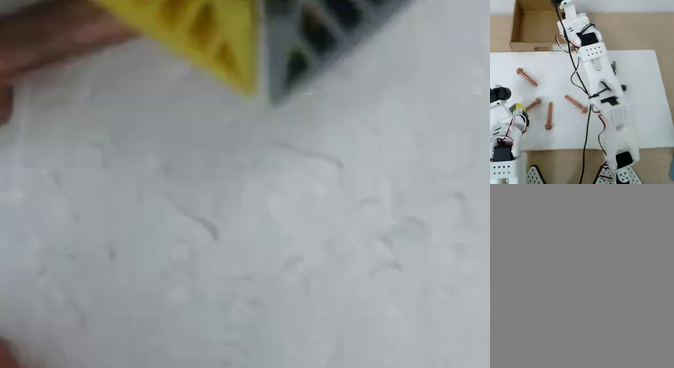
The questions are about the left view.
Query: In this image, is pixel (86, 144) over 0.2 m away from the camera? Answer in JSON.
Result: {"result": false}
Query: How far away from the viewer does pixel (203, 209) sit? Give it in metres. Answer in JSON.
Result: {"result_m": 0.136}
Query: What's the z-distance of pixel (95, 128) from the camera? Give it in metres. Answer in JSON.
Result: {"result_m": 0.139}
